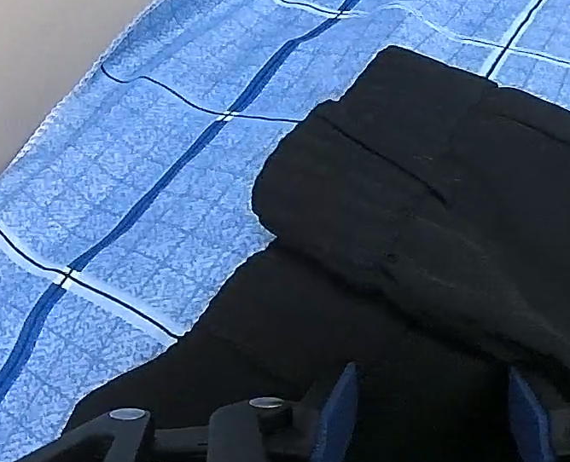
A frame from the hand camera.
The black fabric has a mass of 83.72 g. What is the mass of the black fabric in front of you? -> The black fabric has a mass of 83.72 g.
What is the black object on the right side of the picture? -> A folded piece of black fabric
Please report the distance between the lens and point (142, 194). Use m. -> 0.256 m.
What depth does the camera see the blue checked sheet at (167, 143) at, in m? -> 0.277 m.
Estimate the distance between the camera and point (235, 124). Use m. -> 0.279 m.
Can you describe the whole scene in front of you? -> A piece of black fabric, partly folded over itself, lies on a blue sheet patterned with dark and white lines. A plain greyish area shows in the top left corner, and parts of a dark gripper with blue pieces are visible along the bottom edge.
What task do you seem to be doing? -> Folding or handling black fabric
